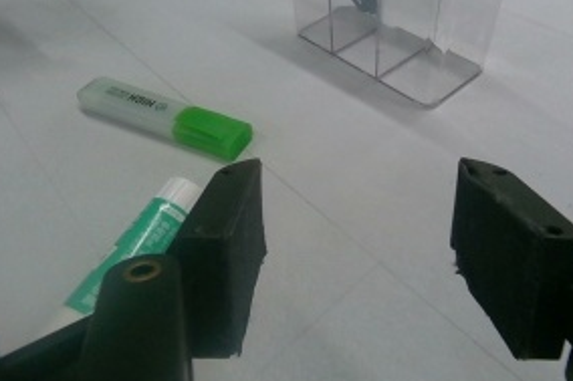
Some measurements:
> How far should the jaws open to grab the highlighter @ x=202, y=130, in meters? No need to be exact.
0.02 m.
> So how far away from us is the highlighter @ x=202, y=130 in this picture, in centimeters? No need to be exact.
24 cm.
